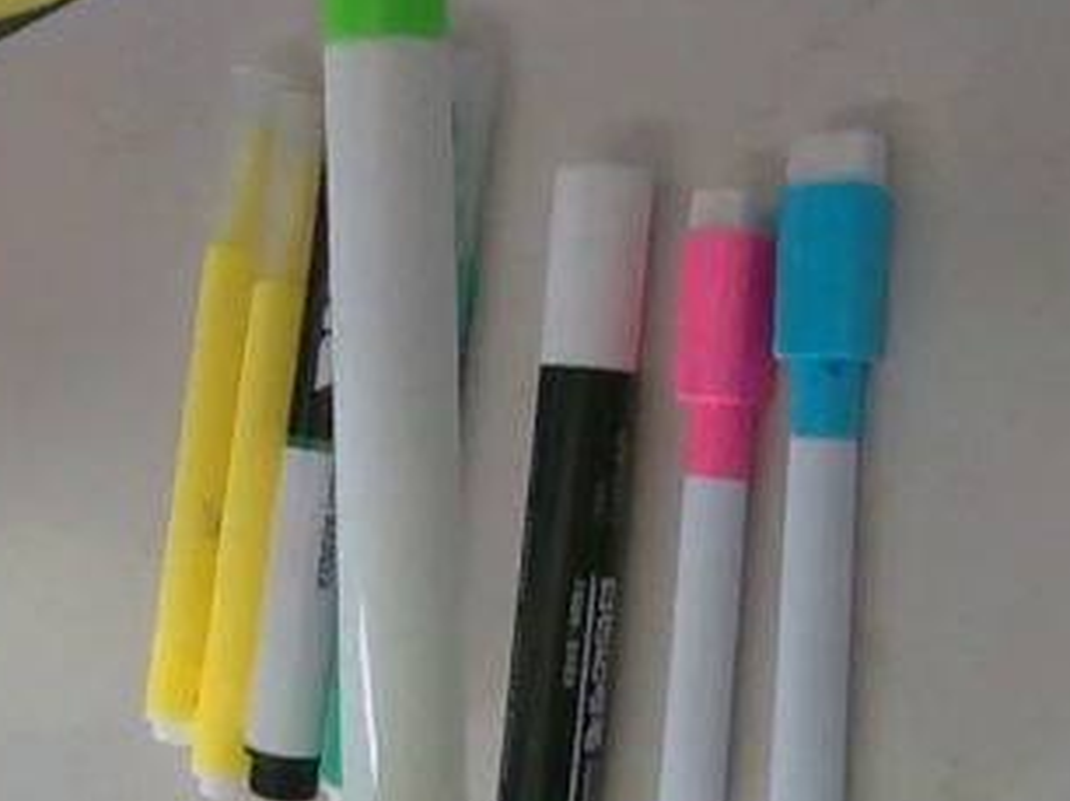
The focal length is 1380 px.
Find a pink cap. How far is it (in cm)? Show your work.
Position in the image: (725, 306)
Endpoints: (723, 190), (723, 477)
Span in the image = 477 - 190 = 287 px
Physical span ≈ 4.1 cm
Distance = focal length * physical span / span in the image = 1380 * 4.1 / 287 = 19.7 cm
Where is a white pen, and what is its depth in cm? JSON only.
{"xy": [393, 445], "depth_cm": 9.6}
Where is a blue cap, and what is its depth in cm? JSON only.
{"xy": [826, 271], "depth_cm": 18.5}
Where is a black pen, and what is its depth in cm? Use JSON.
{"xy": [557, 690], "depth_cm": 20.8}
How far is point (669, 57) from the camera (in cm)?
21.6
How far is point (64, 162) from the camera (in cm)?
33.1
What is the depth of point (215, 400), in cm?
26.7
